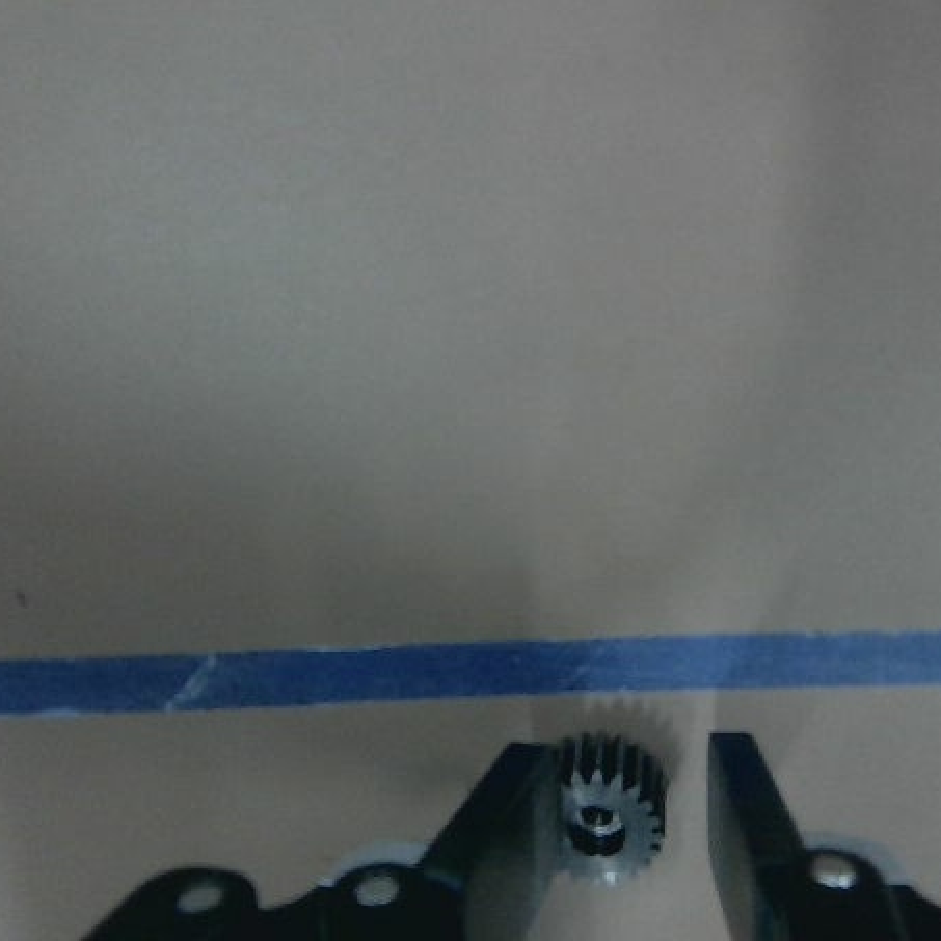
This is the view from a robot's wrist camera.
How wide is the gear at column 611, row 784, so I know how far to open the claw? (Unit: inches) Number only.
0.6
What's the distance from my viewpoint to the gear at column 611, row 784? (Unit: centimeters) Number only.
15.5
